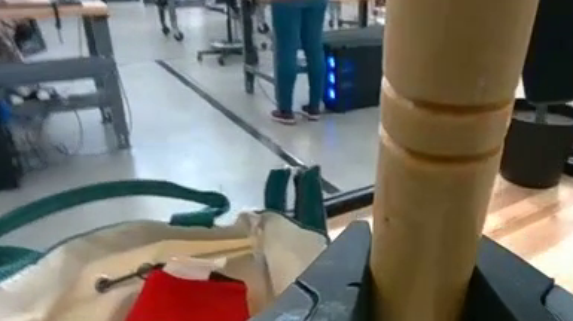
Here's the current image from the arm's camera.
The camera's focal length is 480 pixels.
Which sits in front relative to the camera, the point at (322, 137) or the wooden-handled trowel at (454, 119)? Answer: wooden-handled trowel at (454, 119)
How far off is the point at (317, 287) from the wooden-handled trowel at (454, 119) (feet)? Number only. Answer: 0.1
Find which of the point at (317, 287) and the point at (72, 115) lies farther from the camera. Answer: point at (72, 115)
Which is farther away in this picture, the point at (343, 141) or the point at (88, 8)? Answer: point at (343, 141)
Where along the depth axis is the point at (372, 152), counting from the camera (feet)? Number only. Answer: 10.1
Depth of the point at (271, 143) from the viewer (feet)? Number only. Answer: 10.5
Between the point at (271, 143) and the point at (322, 137), what's the distance (feet)? Number only. Answer: 1.2
What's the distance between the point at (343, 141) and the point at (88, 8) (feet)? Number only. Answer: 5.4
